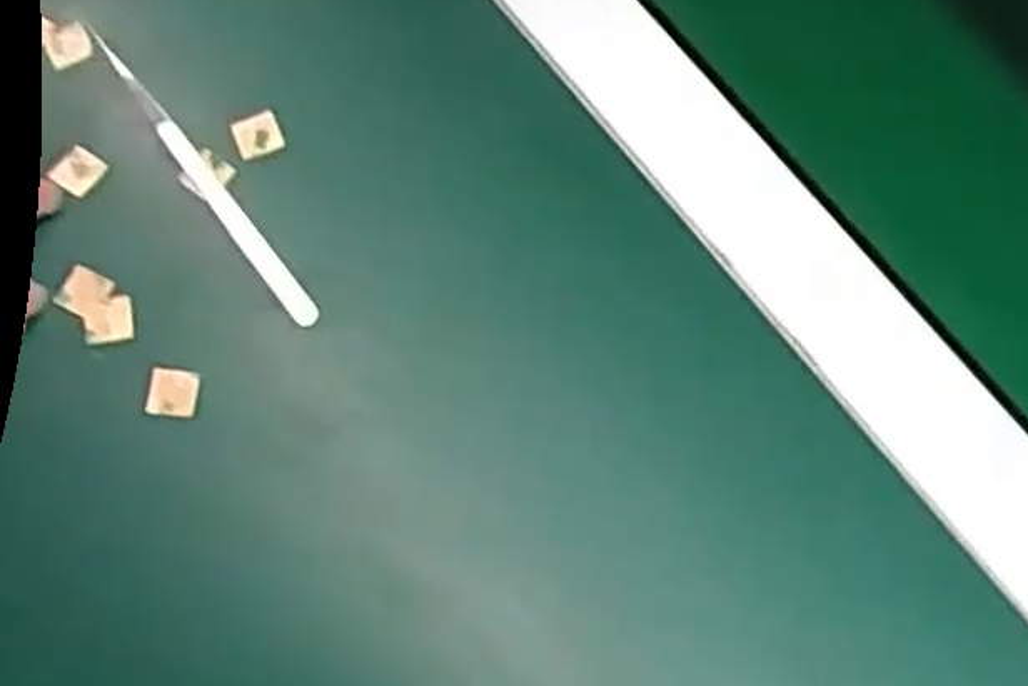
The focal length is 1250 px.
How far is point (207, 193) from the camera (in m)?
0.424
